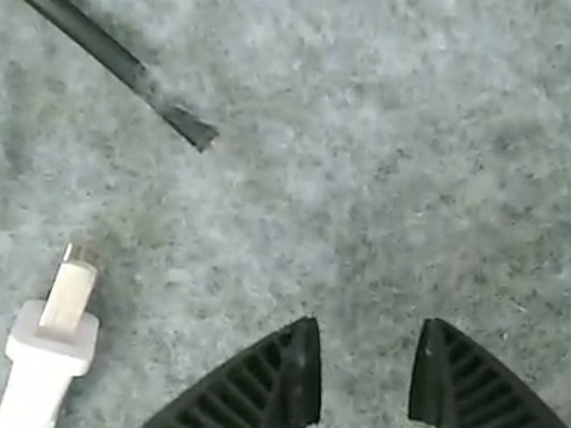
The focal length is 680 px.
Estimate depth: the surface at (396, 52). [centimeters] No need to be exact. It's 14cm away.
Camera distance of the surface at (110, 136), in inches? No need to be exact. 6in.
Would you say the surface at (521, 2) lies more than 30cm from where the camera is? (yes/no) no
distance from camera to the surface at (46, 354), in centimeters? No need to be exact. I'd say 13cm.
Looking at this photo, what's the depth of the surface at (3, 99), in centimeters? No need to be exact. That's 15cm.
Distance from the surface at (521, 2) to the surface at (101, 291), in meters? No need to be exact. I'd say 0.11m.
